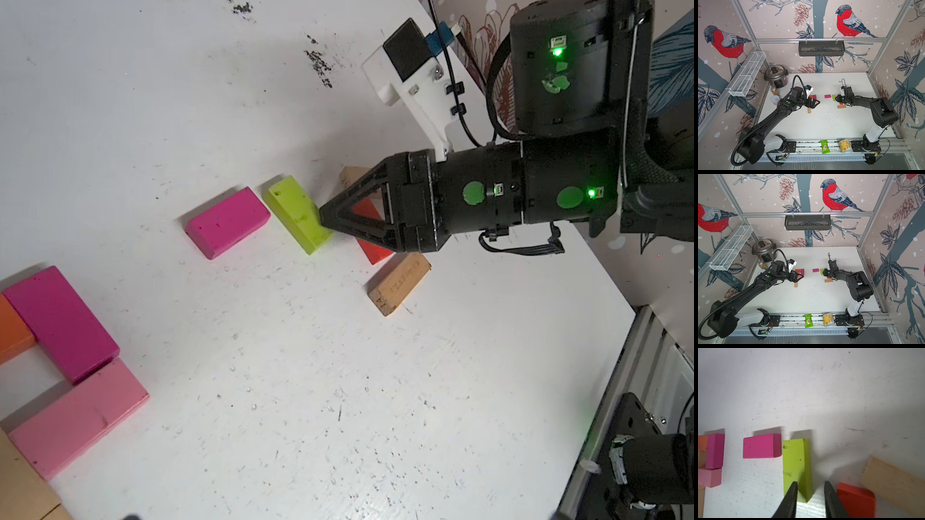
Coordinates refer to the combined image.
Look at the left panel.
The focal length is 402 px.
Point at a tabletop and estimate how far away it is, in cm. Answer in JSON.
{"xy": [329, 449], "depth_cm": 29.4}
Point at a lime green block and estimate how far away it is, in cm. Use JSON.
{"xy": [297, 213], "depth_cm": 33.6}
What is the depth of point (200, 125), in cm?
33.7
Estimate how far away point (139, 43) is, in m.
0.336
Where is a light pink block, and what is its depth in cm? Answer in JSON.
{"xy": [81, 423], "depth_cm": 21.4}
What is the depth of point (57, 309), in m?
0.227
